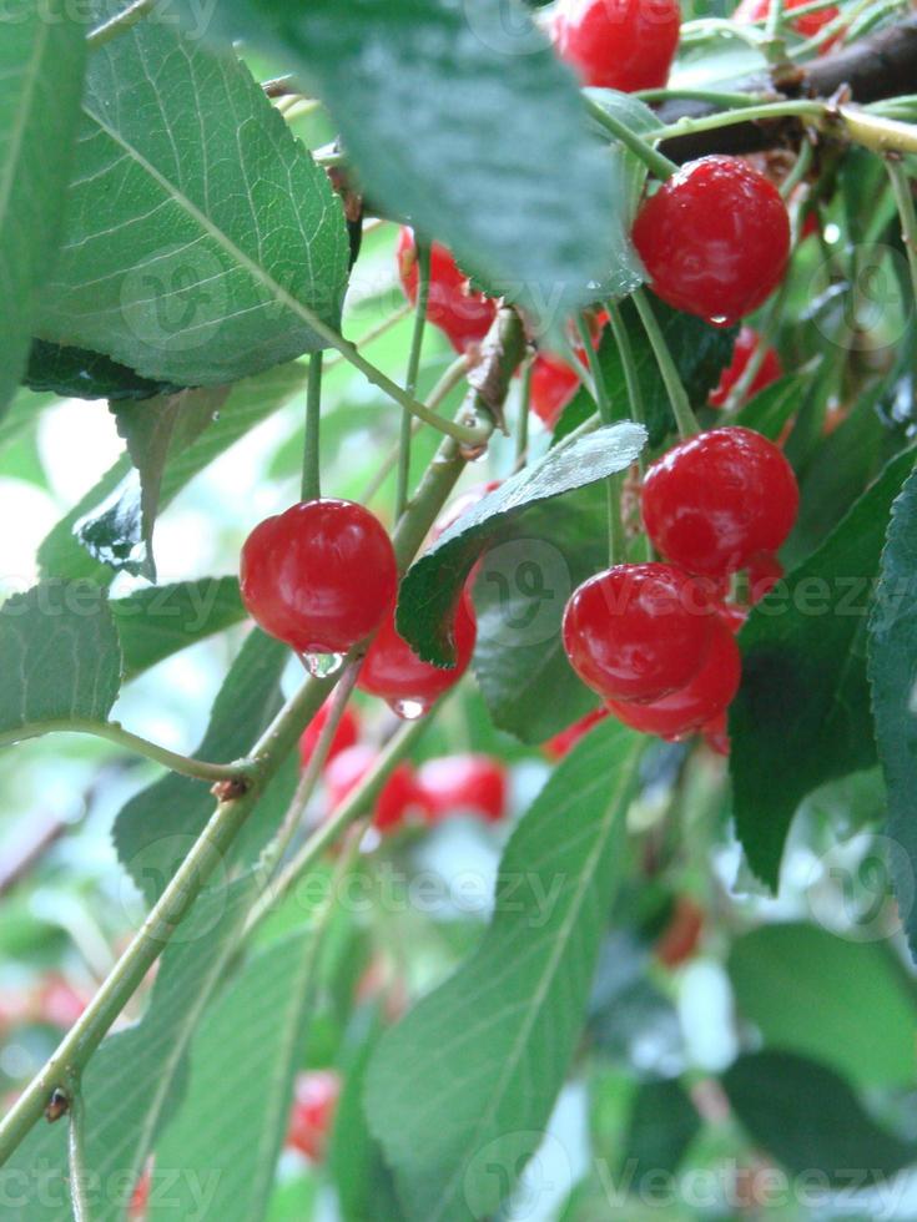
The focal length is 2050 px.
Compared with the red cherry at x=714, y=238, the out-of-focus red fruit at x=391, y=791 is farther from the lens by 21.9 cm.
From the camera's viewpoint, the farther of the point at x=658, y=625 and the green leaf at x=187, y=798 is the green leaf at x=187, y=798.
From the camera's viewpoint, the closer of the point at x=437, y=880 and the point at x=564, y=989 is the point at x=564, y=989.
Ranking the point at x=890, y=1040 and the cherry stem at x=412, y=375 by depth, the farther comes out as the point at x=890, y=1040.
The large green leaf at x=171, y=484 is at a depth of 28.1 cm.
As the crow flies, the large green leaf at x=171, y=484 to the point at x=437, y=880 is 18.0 cm.
